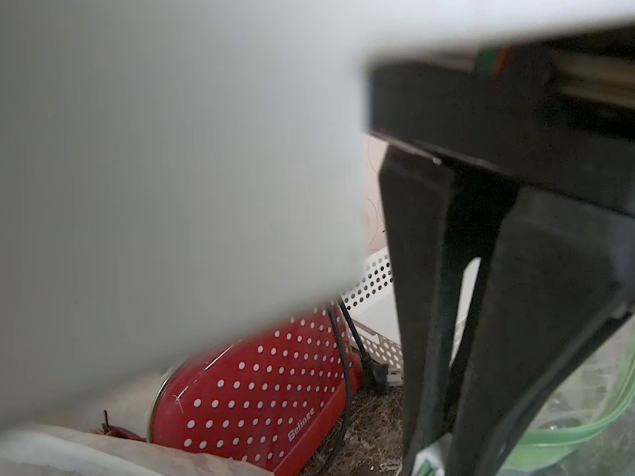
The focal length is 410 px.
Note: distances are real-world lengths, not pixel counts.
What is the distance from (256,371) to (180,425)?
0.077 metres

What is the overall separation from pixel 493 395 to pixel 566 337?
21 millimetres

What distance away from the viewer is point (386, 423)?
19.41 inches

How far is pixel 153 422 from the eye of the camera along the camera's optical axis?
370 mm

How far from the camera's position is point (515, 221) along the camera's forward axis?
0.194ft

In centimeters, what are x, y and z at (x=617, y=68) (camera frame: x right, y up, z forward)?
(4.6, 2.5, 5.6)

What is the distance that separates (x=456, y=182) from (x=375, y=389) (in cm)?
51.5

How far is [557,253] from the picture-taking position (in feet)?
0.179

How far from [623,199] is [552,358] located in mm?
27

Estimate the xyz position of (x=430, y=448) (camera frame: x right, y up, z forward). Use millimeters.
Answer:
(28, -49, 93)

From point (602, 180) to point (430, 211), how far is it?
0.030 m

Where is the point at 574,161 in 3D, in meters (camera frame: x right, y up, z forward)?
(0.038, 0.011, 0.054)

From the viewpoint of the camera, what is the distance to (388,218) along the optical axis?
0.084 m

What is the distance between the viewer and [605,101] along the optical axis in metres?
0.057

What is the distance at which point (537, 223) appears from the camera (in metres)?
0.056

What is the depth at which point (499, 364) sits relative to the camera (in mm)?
68

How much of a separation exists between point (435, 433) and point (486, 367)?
0.031 meters

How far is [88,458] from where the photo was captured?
0.202 meters
